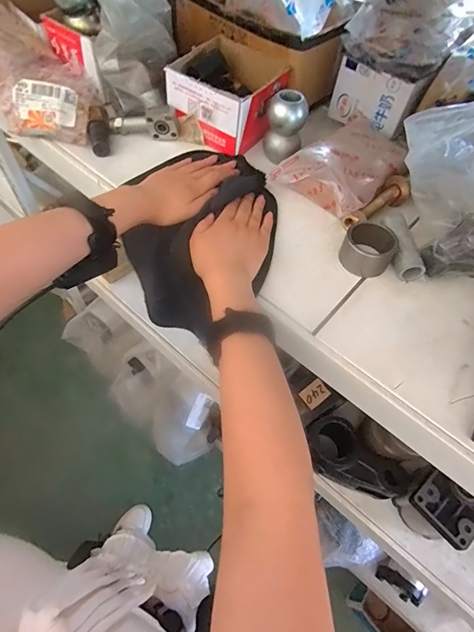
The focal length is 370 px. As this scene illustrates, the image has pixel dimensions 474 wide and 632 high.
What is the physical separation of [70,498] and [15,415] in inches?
15.70

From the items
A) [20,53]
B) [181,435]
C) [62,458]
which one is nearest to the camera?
[20,53]

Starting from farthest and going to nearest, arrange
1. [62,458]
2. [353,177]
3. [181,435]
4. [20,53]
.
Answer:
[62,458] → [181,435] → [20,53] → [353,177]

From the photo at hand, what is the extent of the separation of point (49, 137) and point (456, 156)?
0.516m

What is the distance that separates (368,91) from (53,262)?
0.495m

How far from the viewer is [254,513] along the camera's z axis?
219mm

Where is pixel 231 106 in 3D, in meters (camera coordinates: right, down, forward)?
(-0.007, -0.271, 0.486)

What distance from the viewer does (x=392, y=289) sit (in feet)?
1.429

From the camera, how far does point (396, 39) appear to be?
49.7cm

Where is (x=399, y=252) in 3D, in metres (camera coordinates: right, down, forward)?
(0.188, -0.073, 0.431)

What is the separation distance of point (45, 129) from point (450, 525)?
0.795 metres

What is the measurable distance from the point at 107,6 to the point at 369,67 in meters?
0.361

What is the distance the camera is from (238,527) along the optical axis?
0.220 metres

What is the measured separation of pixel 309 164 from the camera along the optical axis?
0.467 meters

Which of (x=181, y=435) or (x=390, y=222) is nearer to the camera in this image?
(x=390, y=222)

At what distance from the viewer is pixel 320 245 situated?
46.6cm

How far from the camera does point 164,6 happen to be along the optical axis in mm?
538

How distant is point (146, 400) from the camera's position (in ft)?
3.298

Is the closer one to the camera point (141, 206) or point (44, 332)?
point (141, 206)

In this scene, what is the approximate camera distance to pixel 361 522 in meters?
0.649

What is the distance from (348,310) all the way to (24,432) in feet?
4.881

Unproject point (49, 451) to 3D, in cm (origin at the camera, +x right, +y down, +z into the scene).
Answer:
(-72.1, 52.0, 144.0)

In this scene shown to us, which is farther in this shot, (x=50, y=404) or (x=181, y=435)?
(x=50, y=404)
